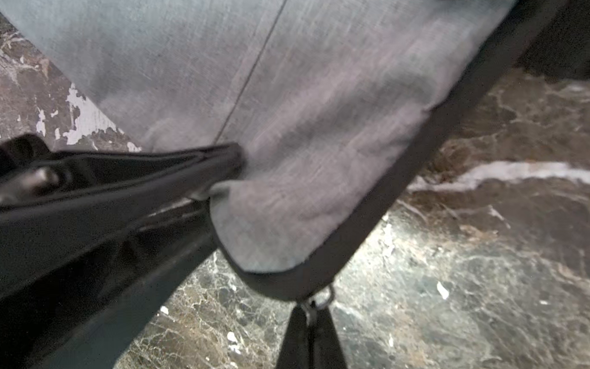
Q: Report the depth value at the spot at <373, 320>. (in cm) No need to be exact.
A: 16
Q: At what distance from the camera does the spot at <222, 308> appear (cm)? No need to be exact.
A: 21
Q: camera-to-spot at <487, 267> minus camera-to-spot at <546, 73> (cm)? No need to be exact.
A: 3
Q: What depth does the camera see the spot at <510, 168> at (cm)? No need to be exact.
A: 12
Q: Tell me the distance between the camera and the spot at <477, 283>. (in cm) No need to be exact.
A: 14
Q: Could you estimate how far the spot at <559, 324> is from the camera (cm)? No need to be exact.
A: 13
